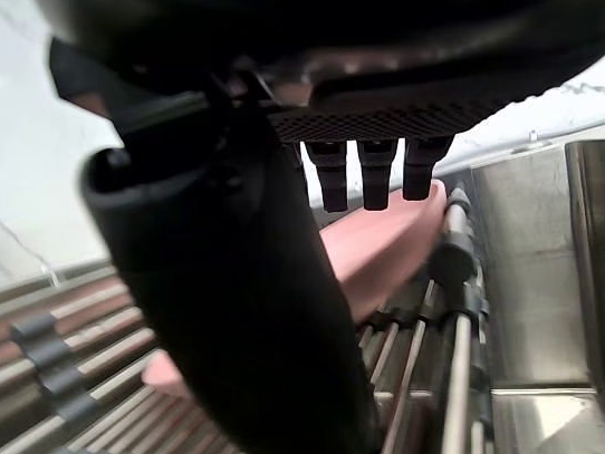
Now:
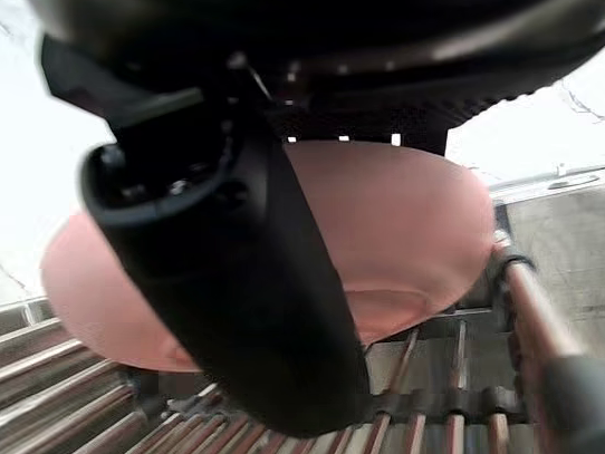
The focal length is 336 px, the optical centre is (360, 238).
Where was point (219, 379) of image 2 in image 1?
on the gripper
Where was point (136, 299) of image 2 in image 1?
hidden
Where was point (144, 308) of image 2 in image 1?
hidden
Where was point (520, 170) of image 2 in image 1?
[497, 137]
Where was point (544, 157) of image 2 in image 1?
[518, 125]
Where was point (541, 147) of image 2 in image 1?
[516, 116]
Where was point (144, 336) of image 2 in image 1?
hidden
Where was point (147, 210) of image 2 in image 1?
on the gripper
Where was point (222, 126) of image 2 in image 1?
on the gripper
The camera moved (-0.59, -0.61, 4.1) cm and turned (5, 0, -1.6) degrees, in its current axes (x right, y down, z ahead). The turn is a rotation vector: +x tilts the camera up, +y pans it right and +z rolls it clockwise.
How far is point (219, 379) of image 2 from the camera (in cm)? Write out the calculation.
Same point in image 1: it moves with the camera, so can't triangulate
Depth ≈ 6.7 cm
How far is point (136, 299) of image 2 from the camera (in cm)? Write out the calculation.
Same point in image 1: hidden, so can't triangulate
Depth ≈ 10.6 cm
